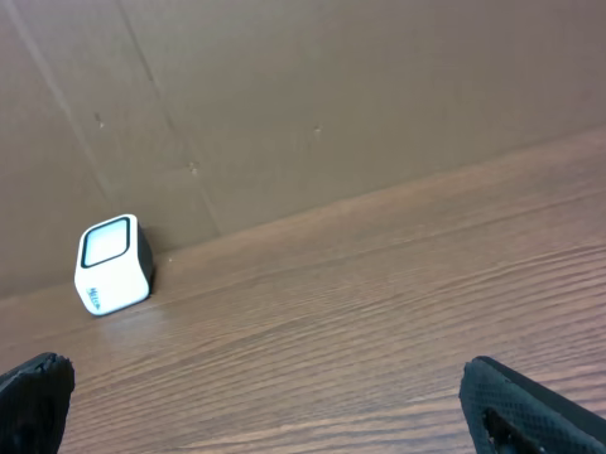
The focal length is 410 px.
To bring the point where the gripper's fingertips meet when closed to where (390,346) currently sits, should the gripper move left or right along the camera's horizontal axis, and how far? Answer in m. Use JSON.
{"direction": "right", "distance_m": 0.080}

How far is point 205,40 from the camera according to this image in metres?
0.53

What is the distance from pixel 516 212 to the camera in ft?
1.53

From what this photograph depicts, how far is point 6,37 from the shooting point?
0.52m

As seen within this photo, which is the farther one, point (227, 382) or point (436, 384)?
point (227, 382)

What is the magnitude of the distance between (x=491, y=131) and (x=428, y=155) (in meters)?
0.09

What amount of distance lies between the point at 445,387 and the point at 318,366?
3.96 inches

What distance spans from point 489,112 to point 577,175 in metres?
0.14

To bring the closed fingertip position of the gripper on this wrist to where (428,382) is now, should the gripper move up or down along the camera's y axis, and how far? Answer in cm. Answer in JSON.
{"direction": "down", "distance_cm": 7.9}

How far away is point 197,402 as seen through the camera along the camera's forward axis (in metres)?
0.35

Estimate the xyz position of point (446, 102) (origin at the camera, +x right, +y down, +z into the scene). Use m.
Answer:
(0.195, -0.170, 0.577)

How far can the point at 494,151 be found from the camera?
23.99 inches

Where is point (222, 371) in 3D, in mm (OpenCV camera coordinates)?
(-75, 134, 375)

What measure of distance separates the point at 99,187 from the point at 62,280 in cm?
20.4

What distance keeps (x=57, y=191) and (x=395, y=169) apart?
527 mm

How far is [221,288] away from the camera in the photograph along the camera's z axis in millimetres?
509

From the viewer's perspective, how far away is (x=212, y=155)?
0.60 metres

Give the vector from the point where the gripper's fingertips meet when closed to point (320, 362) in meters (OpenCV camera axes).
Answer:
(0.022, 0.081, 0.258)

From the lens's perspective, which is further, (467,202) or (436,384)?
(467,202)

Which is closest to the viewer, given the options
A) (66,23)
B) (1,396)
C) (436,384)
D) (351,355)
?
(1,396)

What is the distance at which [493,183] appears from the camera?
542mm

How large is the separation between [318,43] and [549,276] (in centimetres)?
38.2

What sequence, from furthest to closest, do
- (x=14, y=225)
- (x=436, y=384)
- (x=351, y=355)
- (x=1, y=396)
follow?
(x=14, y=225)
(x=351, y=355)
(x=436, y=384)
(x=1, y=396)

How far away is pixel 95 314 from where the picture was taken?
526 mm

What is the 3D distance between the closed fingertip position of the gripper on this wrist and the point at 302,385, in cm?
25.8

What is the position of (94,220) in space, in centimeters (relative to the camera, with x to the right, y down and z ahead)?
(-34.2, -1.1, 64.3)
